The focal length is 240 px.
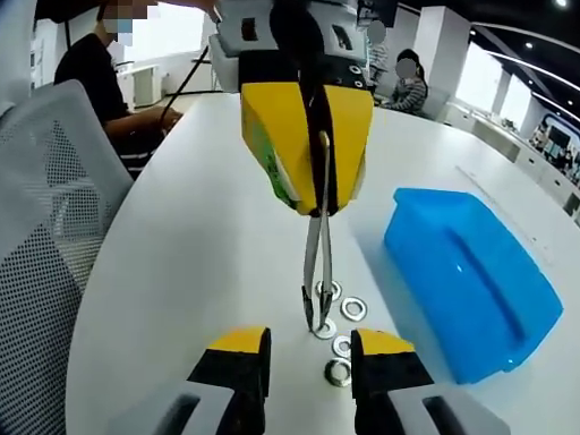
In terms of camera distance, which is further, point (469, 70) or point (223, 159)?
point (469, 70)

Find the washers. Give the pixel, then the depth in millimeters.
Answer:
(352, 309), 154 millimeters

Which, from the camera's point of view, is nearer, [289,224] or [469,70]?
[289,224]

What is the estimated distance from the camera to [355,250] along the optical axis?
0.20 metres

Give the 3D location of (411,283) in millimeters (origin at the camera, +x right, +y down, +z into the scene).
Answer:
(97, 53, 169)

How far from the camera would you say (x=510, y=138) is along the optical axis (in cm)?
183.4

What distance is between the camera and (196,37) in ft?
10.27

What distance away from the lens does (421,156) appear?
16.45 inches

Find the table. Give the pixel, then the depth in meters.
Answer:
(176, 273), 0.162 meters

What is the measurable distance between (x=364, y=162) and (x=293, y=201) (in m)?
0.03

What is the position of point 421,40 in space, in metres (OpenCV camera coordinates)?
(2.237, -3.201, 2.888)

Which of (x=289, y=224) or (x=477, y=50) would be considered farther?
(x=477, y=50)

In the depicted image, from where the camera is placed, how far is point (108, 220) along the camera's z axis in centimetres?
21.3

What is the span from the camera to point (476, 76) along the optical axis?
3.26 metres

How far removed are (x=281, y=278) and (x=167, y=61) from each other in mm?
4830

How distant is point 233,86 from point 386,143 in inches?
16.82

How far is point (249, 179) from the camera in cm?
27.2

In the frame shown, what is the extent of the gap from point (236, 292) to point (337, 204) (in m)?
0.11

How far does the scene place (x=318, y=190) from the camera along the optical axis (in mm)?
77
